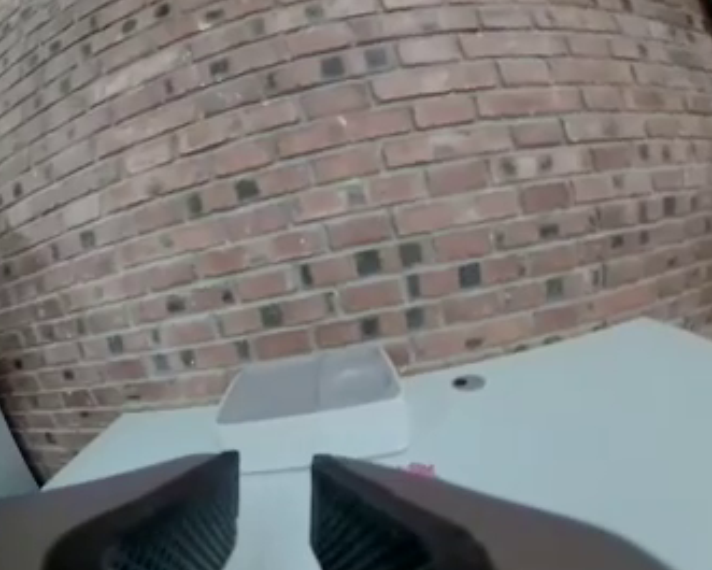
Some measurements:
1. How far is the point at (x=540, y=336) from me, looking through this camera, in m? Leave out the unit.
0.641
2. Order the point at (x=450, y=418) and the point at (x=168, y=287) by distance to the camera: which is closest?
point at (x=450, y=418)
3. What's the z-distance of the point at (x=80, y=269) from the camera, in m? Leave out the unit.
0.535
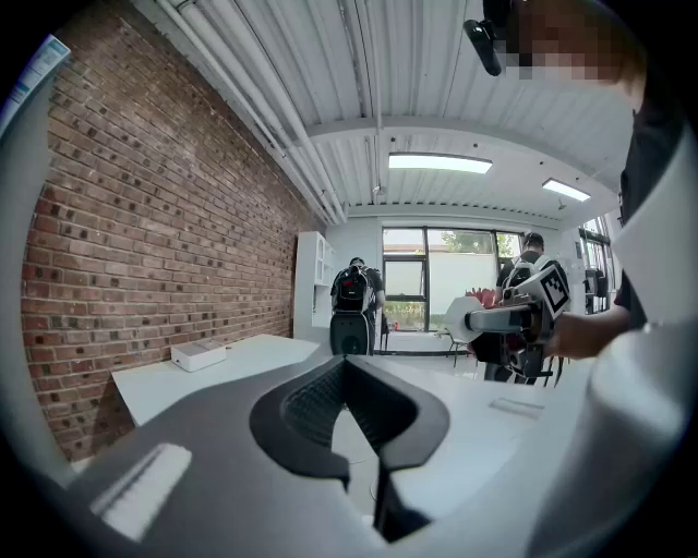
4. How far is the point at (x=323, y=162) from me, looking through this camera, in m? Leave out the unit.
2.018
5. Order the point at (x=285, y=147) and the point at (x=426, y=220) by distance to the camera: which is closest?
point at (x=285, y=147)
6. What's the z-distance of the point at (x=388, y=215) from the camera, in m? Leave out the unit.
3.151
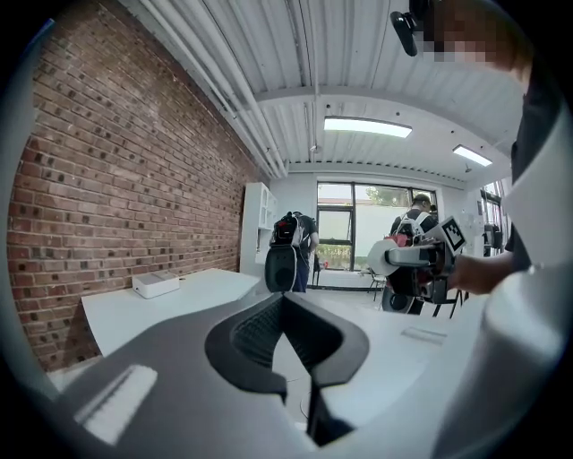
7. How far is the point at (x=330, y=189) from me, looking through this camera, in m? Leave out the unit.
3.295
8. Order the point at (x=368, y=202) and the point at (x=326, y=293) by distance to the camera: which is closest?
point at (x=326, y=293)
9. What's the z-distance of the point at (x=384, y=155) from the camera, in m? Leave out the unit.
2.386
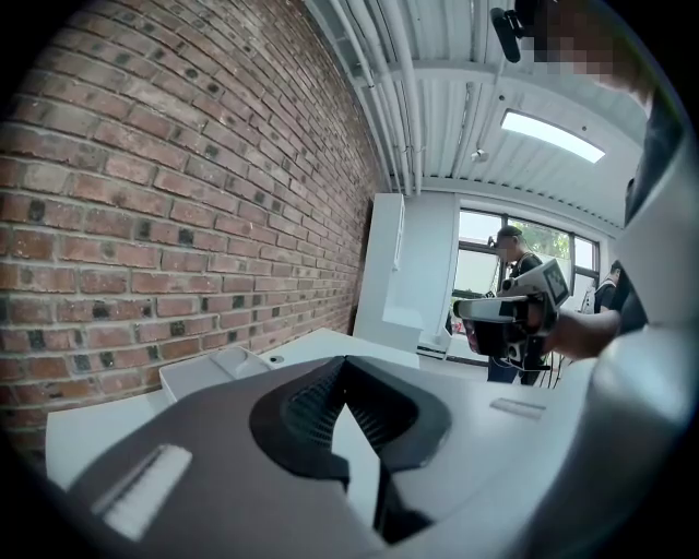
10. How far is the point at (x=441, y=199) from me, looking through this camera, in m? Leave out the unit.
2.374
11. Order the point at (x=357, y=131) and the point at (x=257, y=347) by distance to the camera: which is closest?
point at (x=257, y=347)
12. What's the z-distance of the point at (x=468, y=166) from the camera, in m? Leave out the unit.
1.858
